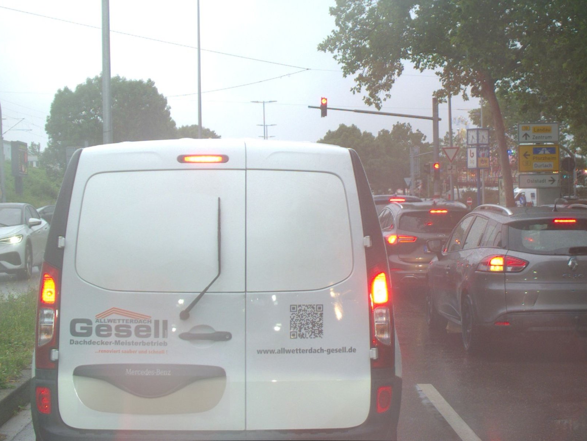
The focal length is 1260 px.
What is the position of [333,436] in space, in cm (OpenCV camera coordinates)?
(18, 96, 561)

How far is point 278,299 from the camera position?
221 inches

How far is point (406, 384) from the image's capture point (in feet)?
18.5

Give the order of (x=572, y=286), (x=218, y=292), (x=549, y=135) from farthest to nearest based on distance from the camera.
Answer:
(x=549, y=135) → (x=572, y=286) → (x=218, y=292)

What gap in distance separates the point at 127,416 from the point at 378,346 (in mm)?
1163

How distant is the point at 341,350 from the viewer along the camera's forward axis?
5.61 meters

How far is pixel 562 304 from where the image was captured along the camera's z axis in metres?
11.5

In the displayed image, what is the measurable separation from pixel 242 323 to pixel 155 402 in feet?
1.71

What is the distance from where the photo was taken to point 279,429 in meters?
5.59

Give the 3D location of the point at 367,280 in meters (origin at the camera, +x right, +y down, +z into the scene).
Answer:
(0.33, 0.27, 5.62)

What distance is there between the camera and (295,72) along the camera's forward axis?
18.3 feet

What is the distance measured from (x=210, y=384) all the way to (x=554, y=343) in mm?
6594

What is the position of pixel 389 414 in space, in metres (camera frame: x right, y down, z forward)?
(0.43, 0.87, 5.66)

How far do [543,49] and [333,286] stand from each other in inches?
1339

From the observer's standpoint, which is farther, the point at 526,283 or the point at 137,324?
the point at 526,283

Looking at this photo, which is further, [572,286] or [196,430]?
[572,286]

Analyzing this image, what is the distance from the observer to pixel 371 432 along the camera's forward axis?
5.63 metres

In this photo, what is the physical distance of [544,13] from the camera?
37924 millimetres

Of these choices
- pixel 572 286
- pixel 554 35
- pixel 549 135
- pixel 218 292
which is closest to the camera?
pixel 218 292

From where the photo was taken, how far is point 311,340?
5.60 metres

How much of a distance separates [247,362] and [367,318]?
1.89 feet

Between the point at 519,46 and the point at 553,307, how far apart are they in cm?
2805

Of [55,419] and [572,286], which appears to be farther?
[572,286]
